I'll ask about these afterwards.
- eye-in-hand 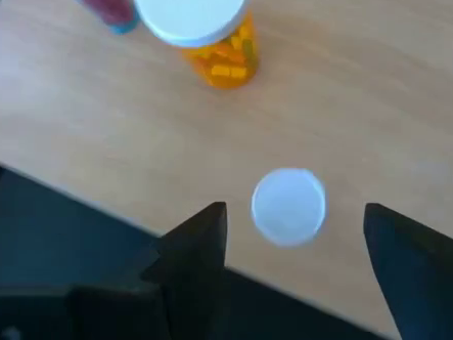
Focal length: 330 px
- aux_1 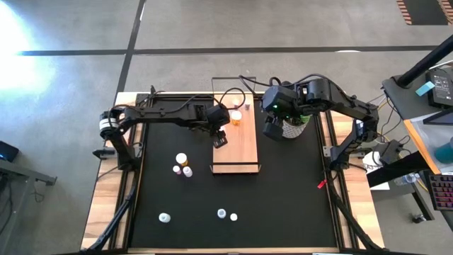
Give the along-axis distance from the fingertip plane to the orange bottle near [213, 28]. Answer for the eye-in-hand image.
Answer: 3.7 centimetres
